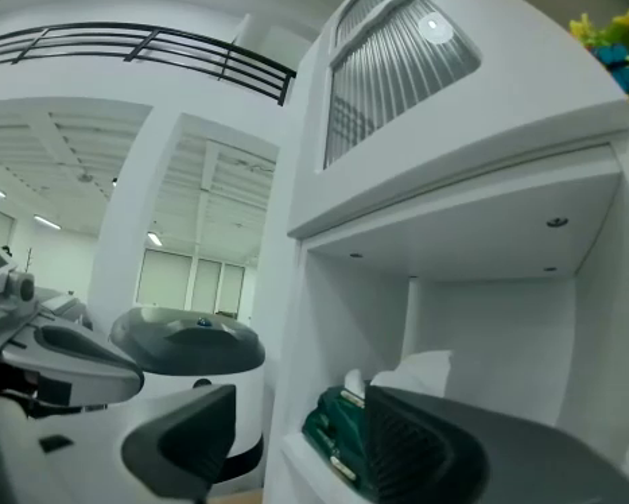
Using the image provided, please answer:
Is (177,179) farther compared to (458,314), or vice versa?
(177,179)

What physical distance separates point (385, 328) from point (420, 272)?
0.330 feet

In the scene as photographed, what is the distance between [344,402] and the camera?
0.158m

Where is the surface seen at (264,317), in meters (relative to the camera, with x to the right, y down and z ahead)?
(-0.257, 0.337, 0.992)

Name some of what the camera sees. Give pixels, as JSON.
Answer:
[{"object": "shelf", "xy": [330, 484]}]

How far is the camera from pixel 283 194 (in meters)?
1.173

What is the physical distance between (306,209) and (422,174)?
0.133 metres

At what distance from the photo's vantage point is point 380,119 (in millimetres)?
165

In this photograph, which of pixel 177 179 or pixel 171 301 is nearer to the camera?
pixel 177 179

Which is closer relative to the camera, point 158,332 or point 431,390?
point 431,390

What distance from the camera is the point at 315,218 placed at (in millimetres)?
210

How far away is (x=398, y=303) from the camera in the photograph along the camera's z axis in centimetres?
32.4

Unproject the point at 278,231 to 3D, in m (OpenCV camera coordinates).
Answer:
(-0.197, -0.117, 1.109)

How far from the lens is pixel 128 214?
2.957 ft

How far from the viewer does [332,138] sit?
231mm

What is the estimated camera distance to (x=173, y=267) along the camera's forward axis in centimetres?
417.2

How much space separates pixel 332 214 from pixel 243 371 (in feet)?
1.788

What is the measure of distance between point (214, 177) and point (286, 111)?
1163mm
